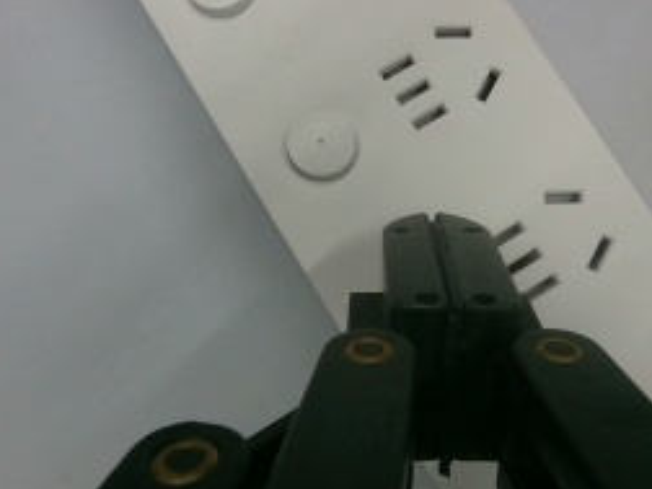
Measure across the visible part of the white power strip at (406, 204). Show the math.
Actual size ≈ 6.7 cm
Endpoints: (305, 272), (570, 95)
Size in the image = √((570 - 305)² + (272 - 95)²) = 319 px
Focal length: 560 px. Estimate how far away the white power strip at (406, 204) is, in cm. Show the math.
Distance from the camera = focal length × actual size / size in the image = 560 × 6.7 / 319 = 11.8 cm
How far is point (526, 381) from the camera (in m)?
0.072
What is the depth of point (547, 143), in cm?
11.7
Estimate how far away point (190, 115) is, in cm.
15.1
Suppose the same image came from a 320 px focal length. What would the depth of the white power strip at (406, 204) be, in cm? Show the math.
Distance from the camera = focal length × actual size / size in the image = 320 × 6.7 / 319 = 6.7 cm
